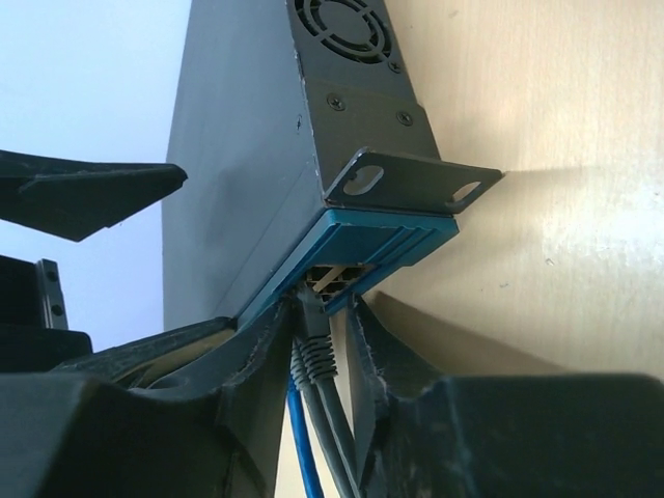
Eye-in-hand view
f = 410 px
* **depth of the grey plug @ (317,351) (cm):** 13.8
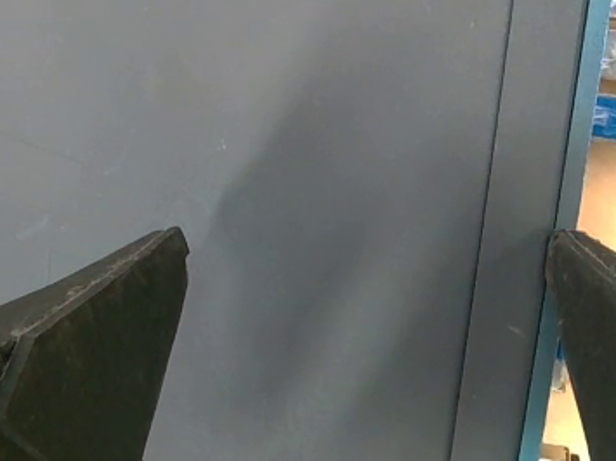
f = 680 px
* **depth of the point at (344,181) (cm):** 15.4
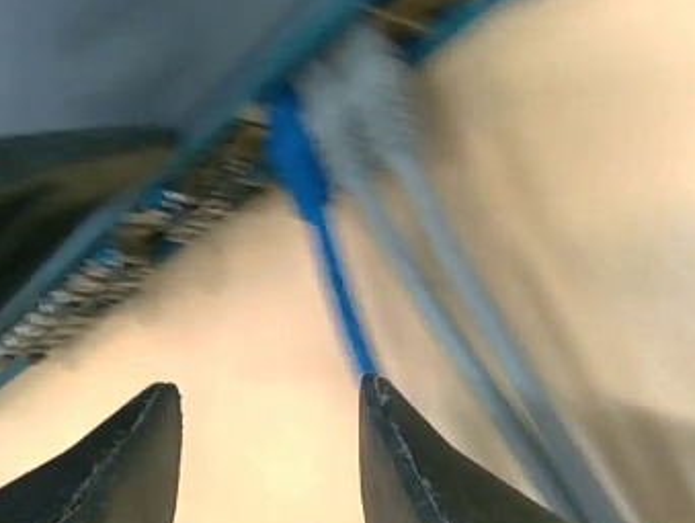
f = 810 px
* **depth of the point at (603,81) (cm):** 17.7
